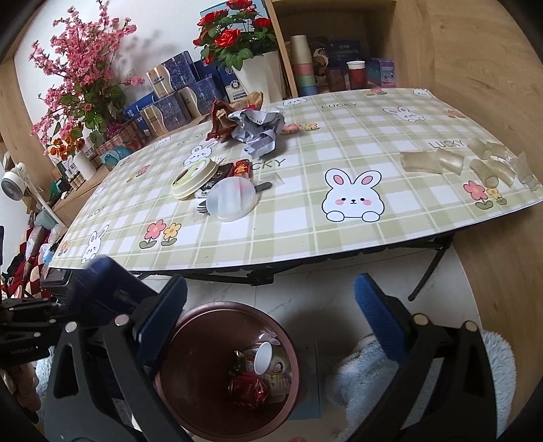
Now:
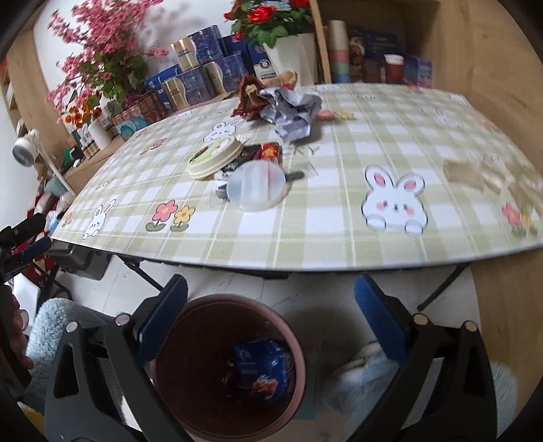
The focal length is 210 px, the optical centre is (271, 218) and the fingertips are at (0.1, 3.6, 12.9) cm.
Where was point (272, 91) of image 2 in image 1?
[238, 114]
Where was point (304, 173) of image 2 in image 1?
[272, 183]
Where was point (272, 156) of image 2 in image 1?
[243, 172]
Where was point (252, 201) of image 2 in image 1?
[228, 213]
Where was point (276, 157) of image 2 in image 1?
[246, 172]
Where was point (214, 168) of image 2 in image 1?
[194, 188]
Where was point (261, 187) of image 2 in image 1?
[235, 200]
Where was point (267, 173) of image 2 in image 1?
[239, 187]
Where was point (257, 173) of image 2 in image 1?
[231, 188]
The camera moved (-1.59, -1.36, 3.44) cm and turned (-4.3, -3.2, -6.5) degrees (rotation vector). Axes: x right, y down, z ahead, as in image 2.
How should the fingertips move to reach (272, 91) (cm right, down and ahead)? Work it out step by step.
Same point in image 1: (238, 114)
Lens distortion: too large to triangulate
Estimated depth ≈ 24.3 cm
Right of the camera ≈ 0.1 cm
Down from the camera ≈ -16.8 cm
From the fingertips = (right, down, depth) − fingertips = (0.1, -16.8, 24.3) − (0.1, 3.6, 12.9) = (0.0, -20.4, 11.4) cm
Between the fingers? no
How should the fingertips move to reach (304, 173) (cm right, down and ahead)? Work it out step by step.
Same point in image 1: (272, 183)
Lens distortion: too large to triangulate
Estimated depth ≈ 24.2 cm
Right of the camera = (x − centre x) × depth / focal length = (304 − 271) × 24.2 / 210 = 3.8 cm
Down from the camera = (y − centre y) × depth / focal length = (173 − 218) × 24.2 / 210 = -5.2 cm
From the fingertips = (right, down, depth) − fingertips = (3.8, -5.2, 24.2) − (0.1, 3.6, 12.9) = (3.7, -8.8, 11.3) cm
Between the fingers? no
